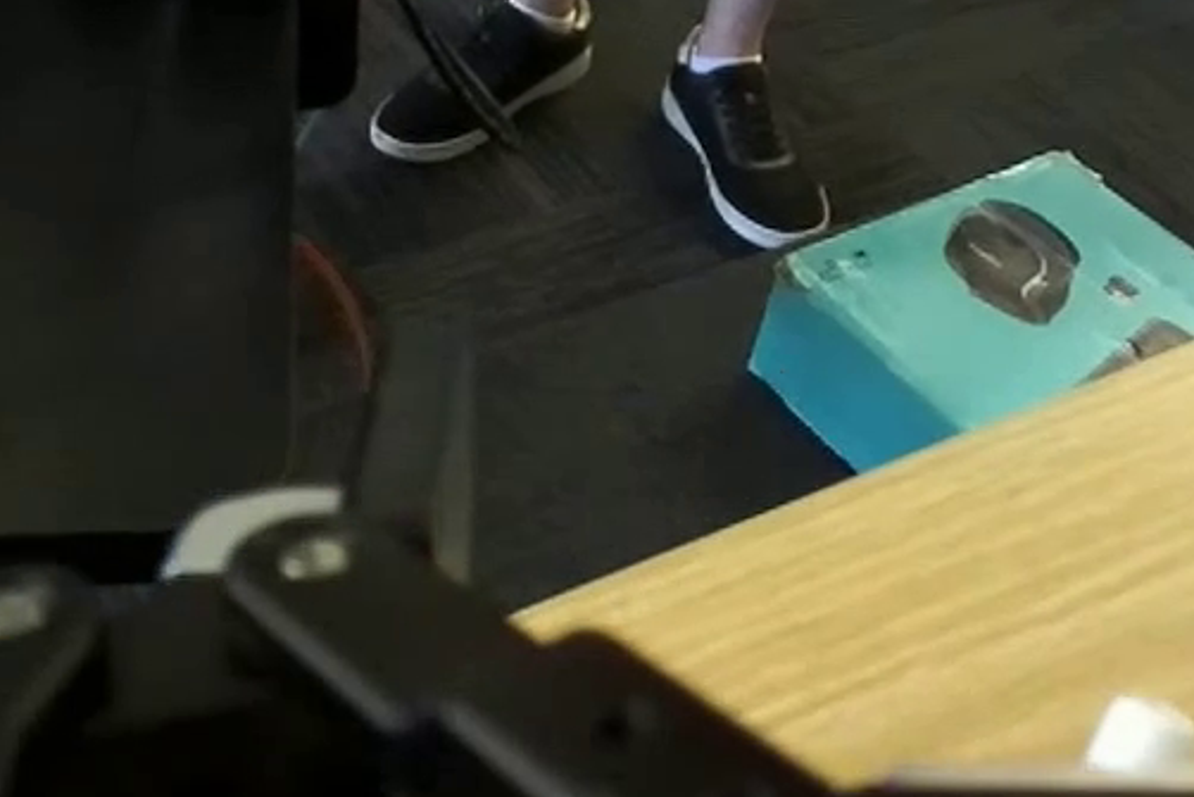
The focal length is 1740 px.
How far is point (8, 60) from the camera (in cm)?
43.8
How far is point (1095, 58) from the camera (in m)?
1.999
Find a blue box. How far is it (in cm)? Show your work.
Location: (993, 298)
Edges: (768, 385), (1165, 231)
Span in pixels = √((1165 − 768)² + (385 − 231)²) = 426 px
True span ≈ 17.7 cm
Depth = focal length × true span / span in pixels = 1740 × 17.7 / 426 = 72.3 cm
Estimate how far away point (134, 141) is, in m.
0.417
